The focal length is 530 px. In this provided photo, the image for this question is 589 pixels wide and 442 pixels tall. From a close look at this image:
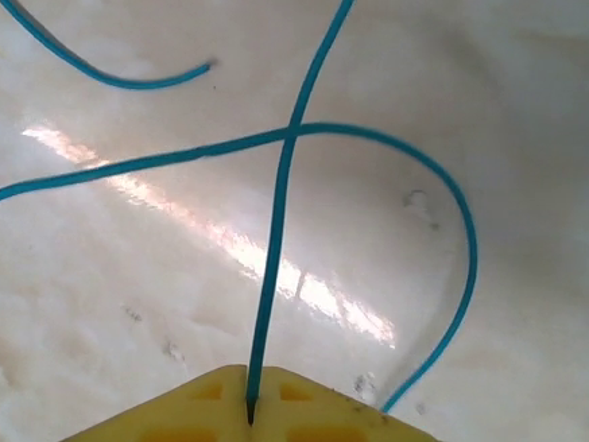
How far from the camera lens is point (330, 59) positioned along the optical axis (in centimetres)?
12.1

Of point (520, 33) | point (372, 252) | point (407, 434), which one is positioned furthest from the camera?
point (372, 252)

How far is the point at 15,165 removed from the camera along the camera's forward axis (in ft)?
0.458

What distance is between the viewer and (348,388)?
15.1cm

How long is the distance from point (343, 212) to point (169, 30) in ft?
0.201

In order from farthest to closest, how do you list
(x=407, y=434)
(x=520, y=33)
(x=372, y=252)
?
(x=372, y=252)
(x=520, y=33)
(x=407, y=434)

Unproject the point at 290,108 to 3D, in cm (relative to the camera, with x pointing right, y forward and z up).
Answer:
(-0.1, 12.6, 2.7)

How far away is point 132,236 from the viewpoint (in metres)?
0.142

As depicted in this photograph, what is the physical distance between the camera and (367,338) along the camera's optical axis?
0.475 feet

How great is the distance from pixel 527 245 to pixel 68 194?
0.119 metres

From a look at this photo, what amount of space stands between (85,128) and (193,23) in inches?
1.57

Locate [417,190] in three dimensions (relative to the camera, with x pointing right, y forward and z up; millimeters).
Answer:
(29, 130, 7)

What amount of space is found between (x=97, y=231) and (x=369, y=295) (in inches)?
2.98

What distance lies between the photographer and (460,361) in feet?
0.472

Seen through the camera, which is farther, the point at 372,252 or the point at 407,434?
the point at 372,252

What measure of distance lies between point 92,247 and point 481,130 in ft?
0.346

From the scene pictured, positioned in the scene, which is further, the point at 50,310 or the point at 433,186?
the point at 50,310

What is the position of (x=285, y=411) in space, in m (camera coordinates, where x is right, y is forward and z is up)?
(-0.001, 0.075, -0.026)

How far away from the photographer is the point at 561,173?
125 mm

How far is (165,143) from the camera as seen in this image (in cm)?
13.3

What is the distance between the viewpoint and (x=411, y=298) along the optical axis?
0.139 m

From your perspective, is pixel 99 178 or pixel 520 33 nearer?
pixel 520 33

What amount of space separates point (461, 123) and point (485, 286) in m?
0.041
